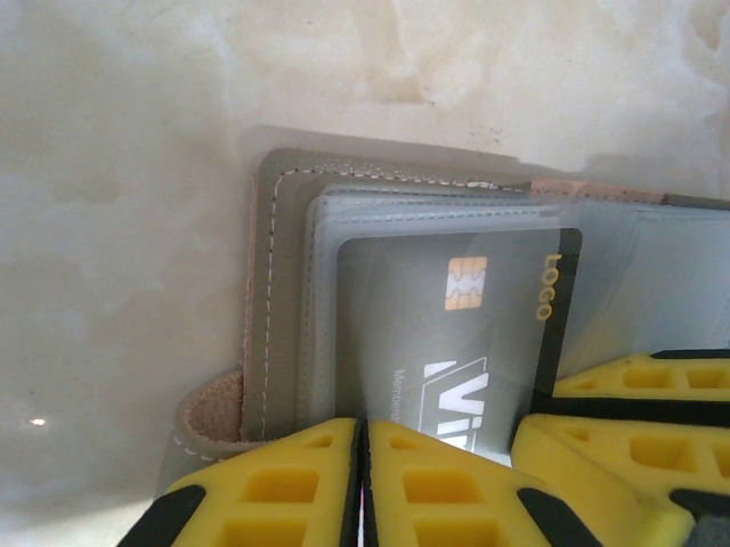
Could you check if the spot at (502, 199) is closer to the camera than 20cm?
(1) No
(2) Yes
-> 2
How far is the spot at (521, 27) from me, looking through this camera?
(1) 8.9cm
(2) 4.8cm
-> 1
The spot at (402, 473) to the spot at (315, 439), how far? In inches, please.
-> 0.7in
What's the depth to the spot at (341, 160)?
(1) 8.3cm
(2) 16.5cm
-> 1
